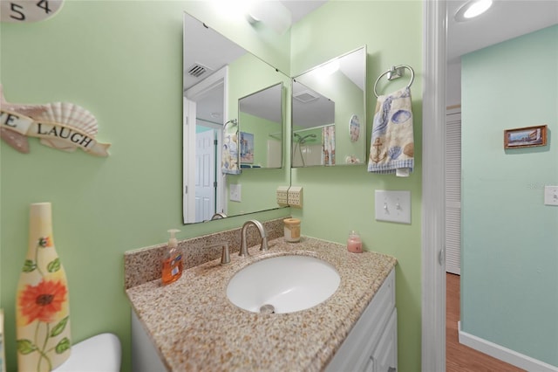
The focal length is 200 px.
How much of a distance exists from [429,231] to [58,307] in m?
1.16

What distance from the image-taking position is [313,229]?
45.3 inches

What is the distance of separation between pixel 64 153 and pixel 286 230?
879mm

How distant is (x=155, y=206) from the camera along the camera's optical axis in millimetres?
687

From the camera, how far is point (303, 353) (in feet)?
1.24

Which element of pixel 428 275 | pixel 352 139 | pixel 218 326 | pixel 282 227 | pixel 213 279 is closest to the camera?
pixel 218 326

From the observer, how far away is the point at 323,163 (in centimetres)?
108

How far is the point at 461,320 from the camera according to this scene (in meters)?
1.60

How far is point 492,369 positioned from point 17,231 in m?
2.51

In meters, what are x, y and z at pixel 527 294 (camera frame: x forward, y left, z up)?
(1.36, -1.68, -0.74)

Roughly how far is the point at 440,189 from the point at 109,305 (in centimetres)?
124

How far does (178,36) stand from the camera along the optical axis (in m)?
0.73

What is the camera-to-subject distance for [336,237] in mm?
1058

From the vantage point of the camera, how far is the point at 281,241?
3.56 ft

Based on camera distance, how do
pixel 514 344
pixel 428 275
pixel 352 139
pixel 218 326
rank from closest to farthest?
pixel 218 326
pixel 428 275
pixel 352 139
pixel 514 344

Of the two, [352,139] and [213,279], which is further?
[352,139]

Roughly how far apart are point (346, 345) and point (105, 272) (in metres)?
0.69

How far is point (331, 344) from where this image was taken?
16.0 inches

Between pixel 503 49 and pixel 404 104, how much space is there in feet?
4.91

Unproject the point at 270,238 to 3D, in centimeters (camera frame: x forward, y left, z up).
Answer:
(110, 5, -29)

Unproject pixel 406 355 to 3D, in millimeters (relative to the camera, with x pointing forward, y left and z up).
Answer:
(868, -554, -735)

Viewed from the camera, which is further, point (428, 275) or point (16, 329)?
point (428, 275)

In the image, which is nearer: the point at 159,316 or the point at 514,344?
the point at 159,316
